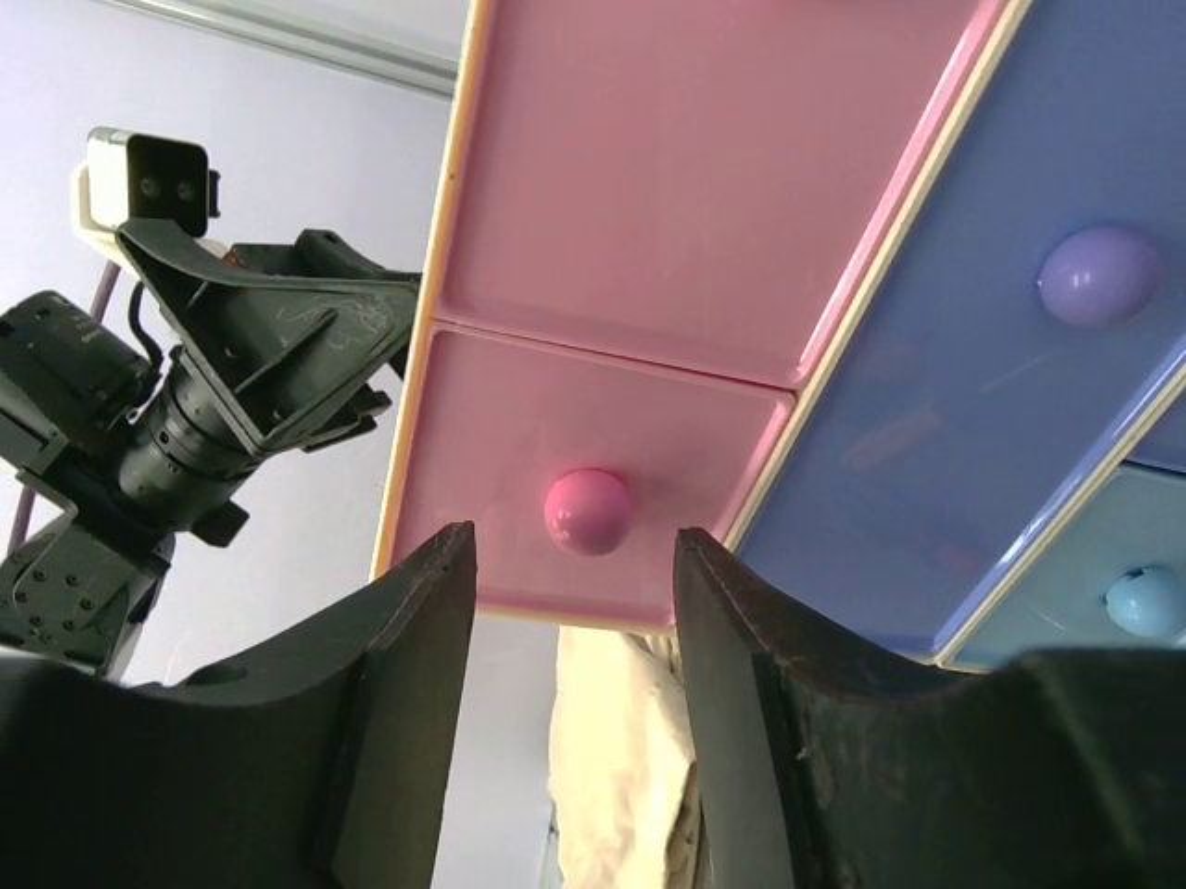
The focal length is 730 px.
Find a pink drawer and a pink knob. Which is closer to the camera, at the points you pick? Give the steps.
Pink drawer: at (677, 180), depth ≈ 12.3 cm
Pink knob: at (586, 508), depth ≈ 15.4 cm
Comparison: 12.3 < 15.4
Answer: pink drawer
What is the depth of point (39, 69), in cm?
69.0
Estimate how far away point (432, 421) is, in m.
0.147
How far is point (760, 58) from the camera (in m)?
0.113
